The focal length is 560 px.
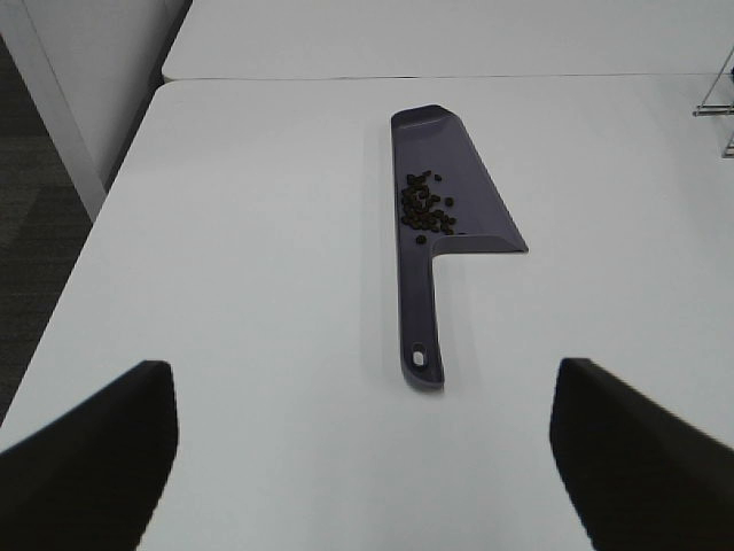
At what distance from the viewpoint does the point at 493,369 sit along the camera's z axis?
421 millimetres

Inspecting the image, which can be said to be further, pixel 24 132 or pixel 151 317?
pixel 24 132

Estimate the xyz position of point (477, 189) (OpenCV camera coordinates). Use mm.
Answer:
(111, -60, 556)

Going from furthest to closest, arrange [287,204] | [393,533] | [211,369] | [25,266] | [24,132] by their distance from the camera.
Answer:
[24,132]
[25,266]
[287,204]
[211,369]
[393,533]

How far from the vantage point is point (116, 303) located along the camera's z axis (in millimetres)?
464

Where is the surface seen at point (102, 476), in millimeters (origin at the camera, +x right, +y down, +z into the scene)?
(-41, 35, 89)

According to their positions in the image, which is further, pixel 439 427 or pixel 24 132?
pixel 24 132

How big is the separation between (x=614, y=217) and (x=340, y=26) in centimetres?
45.4

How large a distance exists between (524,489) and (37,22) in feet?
1.690

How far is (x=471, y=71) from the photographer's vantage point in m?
0.701

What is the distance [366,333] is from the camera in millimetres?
444

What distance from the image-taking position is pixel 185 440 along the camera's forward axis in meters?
0.385

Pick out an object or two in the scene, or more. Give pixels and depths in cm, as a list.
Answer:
- dustpan [453,149]: 59.8 cm
- coffee bean [424,204]: 54.3 cm

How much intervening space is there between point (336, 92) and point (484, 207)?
246mm

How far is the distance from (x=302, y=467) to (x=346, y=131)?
369mm

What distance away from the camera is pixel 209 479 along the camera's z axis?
368 mm

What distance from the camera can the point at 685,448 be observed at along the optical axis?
8.3cm

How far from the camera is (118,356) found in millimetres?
431
